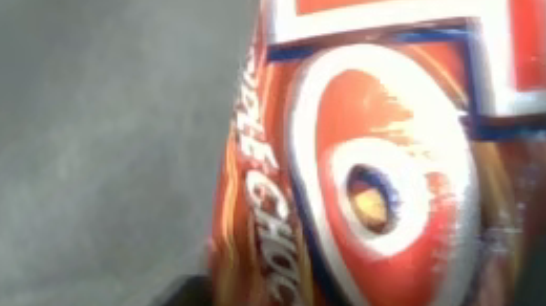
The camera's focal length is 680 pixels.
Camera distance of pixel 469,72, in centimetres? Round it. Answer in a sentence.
Pixel 469,72 sits about 7 cm away.

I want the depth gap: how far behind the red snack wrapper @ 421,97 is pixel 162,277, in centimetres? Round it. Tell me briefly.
by 4 cm

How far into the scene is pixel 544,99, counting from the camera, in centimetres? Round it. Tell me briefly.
Looks like 7 cm.

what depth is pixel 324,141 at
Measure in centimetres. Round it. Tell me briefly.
7 cm.

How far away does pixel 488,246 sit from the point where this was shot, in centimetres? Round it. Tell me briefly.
Estimated at 7 cm.

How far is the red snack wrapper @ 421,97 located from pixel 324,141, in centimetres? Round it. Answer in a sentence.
It comes to 1 cm.

